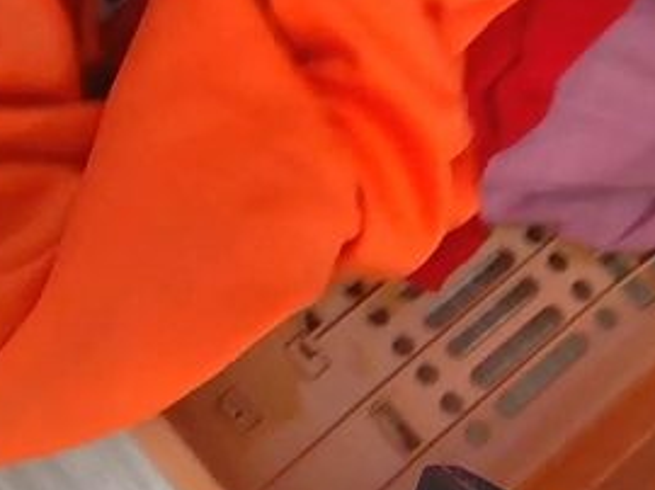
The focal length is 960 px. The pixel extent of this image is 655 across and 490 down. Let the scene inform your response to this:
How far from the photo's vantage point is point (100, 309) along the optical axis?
20.7 cm

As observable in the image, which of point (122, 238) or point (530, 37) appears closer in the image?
point (122, 238)

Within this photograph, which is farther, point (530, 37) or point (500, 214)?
point (500, 214)

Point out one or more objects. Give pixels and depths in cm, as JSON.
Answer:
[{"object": "red t-shirt", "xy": [571, 25], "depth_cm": 38.3}, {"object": "orange basket", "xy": [522, 389], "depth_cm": 41.5}, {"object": "orange t-shirt", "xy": [61, 192], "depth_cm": 22.6}]

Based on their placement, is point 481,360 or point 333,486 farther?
point 481,360

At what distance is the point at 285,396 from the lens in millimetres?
389

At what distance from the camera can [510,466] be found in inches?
15.89

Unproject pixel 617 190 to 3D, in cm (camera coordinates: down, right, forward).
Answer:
(-2.0, 11.6, 41.8)

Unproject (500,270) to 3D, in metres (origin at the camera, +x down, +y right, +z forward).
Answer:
(0.012, 0.072, 0.422)

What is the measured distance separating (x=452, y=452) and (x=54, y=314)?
0.238m

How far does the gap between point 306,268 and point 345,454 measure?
0.542 ft

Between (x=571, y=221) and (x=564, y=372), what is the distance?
0.206ft

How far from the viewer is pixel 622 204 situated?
42.0 cm

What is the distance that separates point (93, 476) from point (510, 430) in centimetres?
17.5

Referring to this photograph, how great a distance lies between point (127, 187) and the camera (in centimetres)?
22.3

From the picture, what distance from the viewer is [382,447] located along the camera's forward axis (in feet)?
1.294

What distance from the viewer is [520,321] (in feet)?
1.379

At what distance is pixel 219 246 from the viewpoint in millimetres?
230
